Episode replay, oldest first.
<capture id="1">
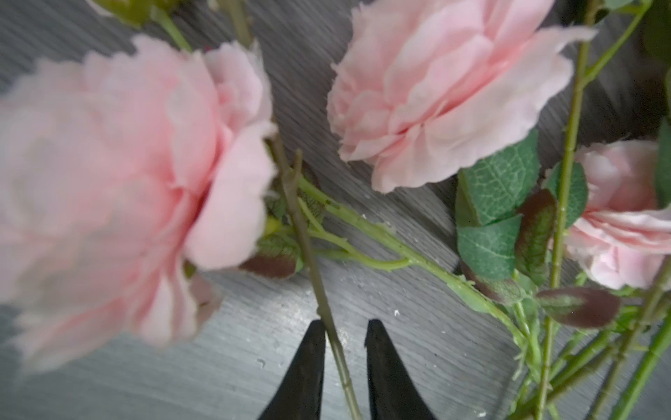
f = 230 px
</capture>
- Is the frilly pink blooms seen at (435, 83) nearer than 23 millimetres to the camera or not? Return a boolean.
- false
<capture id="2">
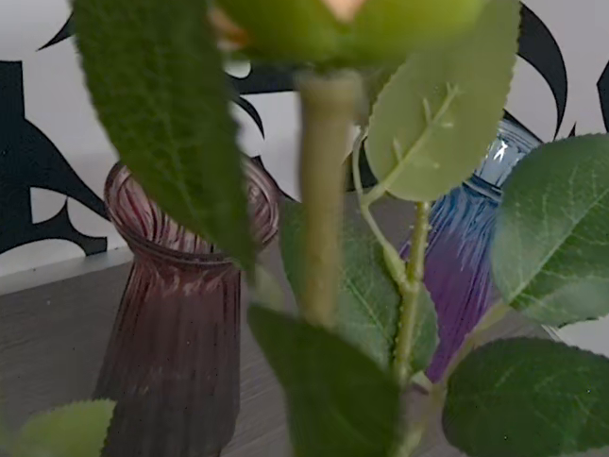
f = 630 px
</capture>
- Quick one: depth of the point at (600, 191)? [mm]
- approx. 178 millimetres
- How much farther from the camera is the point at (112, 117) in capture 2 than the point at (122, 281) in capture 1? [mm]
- 49 millimetres
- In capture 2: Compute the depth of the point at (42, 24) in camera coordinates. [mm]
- approx. 475 millimetres
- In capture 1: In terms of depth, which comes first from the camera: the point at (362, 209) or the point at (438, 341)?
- the point at (362, 209)
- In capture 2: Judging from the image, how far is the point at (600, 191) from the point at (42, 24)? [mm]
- approx. 428 millimetres
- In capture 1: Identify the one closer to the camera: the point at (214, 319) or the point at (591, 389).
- the point at (214, 319)
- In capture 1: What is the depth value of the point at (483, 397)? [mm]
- approx. 163 millimetres
